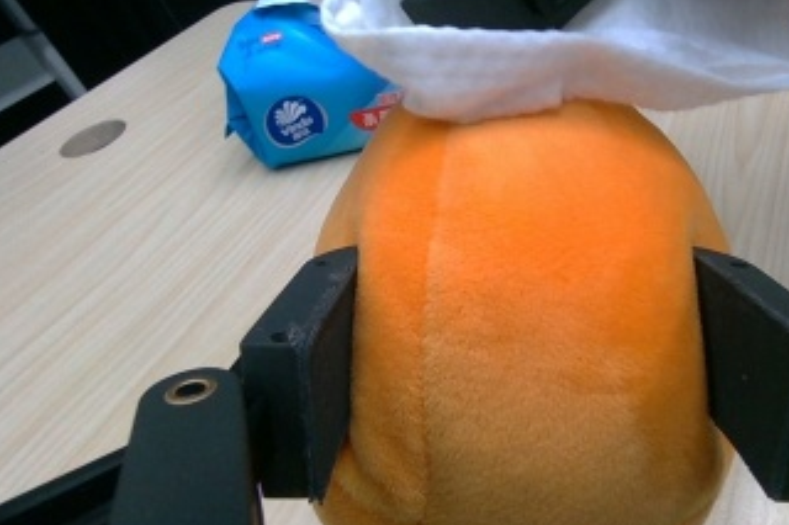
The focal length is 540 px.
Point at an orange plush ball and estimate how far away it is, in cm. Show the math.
Location: (528, 220)
Edges: (356, 321), (696, 321)
Apparent span = 696 − 356 = 340 px
True span ≈ 5.3 cm
Distance from the camera = focal length × true span / apparent span = 540 × 5.3 / 340 = 8.4 cm
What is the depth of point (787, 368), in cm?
6.8
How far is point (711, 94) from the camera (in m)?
0.11
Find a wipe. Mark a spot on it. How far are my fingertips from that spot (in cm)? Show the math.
Where the fingertips would meet: at (521, 282), depth ≈ 11.4 cm
Wipe: at (306, 102), depth ≈ 29.7 cm
Ahead = object depth − fingertip depth = 29.7 − 11.4 = 18.3 cm
Right of the fingertips ≈ -10.3 cm
Down from the fingertips ≈ -8.8 cm
Distance = √(ahead² + right² + down²) = √(18.3² + (-10.3)² + (-8.8)²) = 22.8 cm
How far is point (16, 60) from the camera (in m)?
1.62
